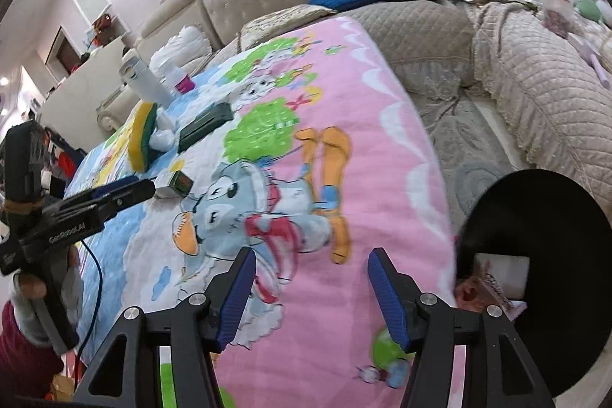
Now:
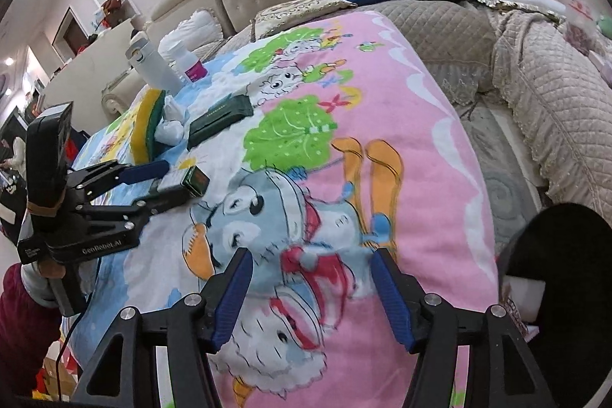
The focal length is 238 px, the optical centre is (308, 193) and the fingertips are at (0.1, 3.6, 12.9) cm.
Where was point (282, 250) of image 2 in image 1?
[246, 218]
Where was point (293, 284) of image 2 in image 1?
[255, 246]
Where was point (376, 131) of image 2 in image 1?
[330, 120]
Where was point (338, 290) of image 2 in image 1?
[289, 245]
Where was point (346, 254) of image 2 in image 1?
[298, 217]
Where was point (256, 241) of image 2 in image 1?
[228, 214]
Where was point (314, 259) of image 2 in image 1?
[268, 221]
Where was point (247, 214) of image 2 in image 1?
[225, 198]
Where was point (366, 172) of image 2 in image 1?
[320, 154]
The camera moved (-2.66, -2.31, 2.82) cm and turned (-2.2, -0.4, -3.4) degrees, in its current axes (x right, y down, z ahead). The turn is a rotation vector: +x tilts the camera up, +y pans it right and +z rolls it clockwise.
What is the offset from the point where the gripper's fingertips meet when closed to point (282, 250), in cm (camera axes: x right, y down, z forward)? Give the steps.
Match in image 1: (246, 218)
Lens distortion: small
Without the rotation = (246, 218) rotated by (2.2, 0.4, 3.4) degrees = (247, 205)
Parallax in y = 205 - 250 = -45 px
Pixels from centre = 205 - 193 = 12 px
Depth = (focal length × move down - pixels from centre × move ahead) / parallax = (238 × (-2.31) - 12 × 2.82) / (-45) = (-549.78 - 33.84) / (-45) = -583.62 / (-45) = 13.0 cm
Right of the camera = (x - centre x) × depth / focal length = (282 - 308) × 13.0 / 238 = -1.4 cm
Down from the camera = (y - centre y) × depth / focal length = (250 - 193) × 13.0 / 238 = 3.1 cm
From the fingertips = (right, down, depth) - fingertips = (-1.4, 3.1, 13.0) - (0.1, 3.6, 12.9) = (-1.5, -0.5, 0.1) cm
Between the fingers? yes
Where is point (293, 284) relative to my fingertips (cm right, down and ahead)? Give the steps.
Match in image 1: (255, 246)
Lens distortion: small
Without the rotation = (255, 246) rotated by (2.2, 0.4, 3.4) degrees = (254, 233)
Parallax in y = 233 - 284 = -51 px
Pixels from centre = 233 - 193 = 40 px
Depth = (focal length × move down - pixels from centre × move ahead) / parallax = (238 × (-2.31) - 40 × 2.82) / (-51) = (-549.78 - 112.8) / (-51) = -662.58 / (-51) = 13.0 cm
Right of the camera ≈ -0.8 cm
Down from the camera ≈ 5.3 cm
From the fingertips = (right, down, depth) - fingertips = (-0.8, 5.3, 13.0) - (0.1, 3.6, 12.9) = (-0.9, 1.7, 0.1) cm
Between the fingers? maybe
